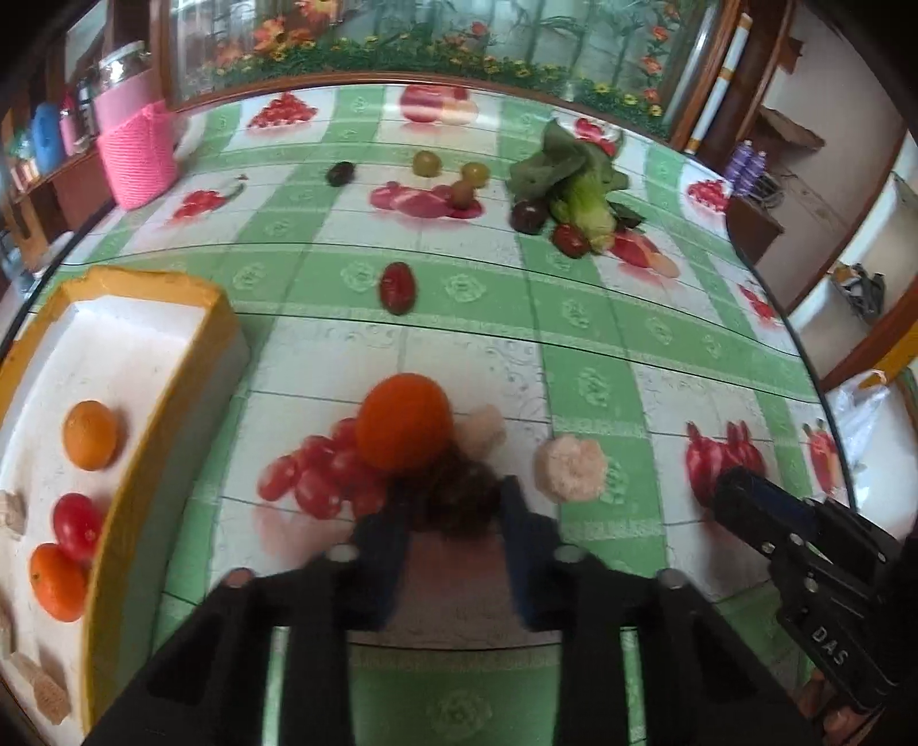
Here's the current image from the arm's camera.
**Question:** Compared to the orange at [402, 422], does the yellow-rimmed white tray at [167, 287] lie to the left or the right in this wrist-camera image?
[A] left [B] right
**Answer:** [A]

**Question:** Can you confirm whether the red date is narrower than 4 cm?
[A] No [B] Yes
**Answer:** [B]

**Question:** Going by the photo, to move the yellow-rimmed white tray at [167, 287] to where the dark plum is, would you go right or left?
[A] right [B] left
**Answer:** [A]

**Question:** camera-relative depth of the red date versus the yellow-rimmed white tray at [167, 287]: closer or farther?
[A] farther [B] closer
**Answer:** [A]

**Question:** Where the red date is the reference, is the yellow-rimmed white tray at [167, 287] right or left of it in the photo?
[A] left [B] right
**Answer:** [A]

**Question:** Compared to the bok choy, does the orange at [402, 422] lie to the left or the right in this wrist-camera image?
[A] right [B] left
**Answer:** [B]

**Question:** Which way in the image, up or down, should the robot move the orange at [402, 422] to put it at the yellow-rimmed white tray at [167, 287]?
[A] up [B] down
**Answer:** [A]

**Question:** Destination is the bok choy. Moving the orange at [402, 422] there: closer to the camera or farther from the camera?
[A] closer [B] farther
**Answer:** [B]

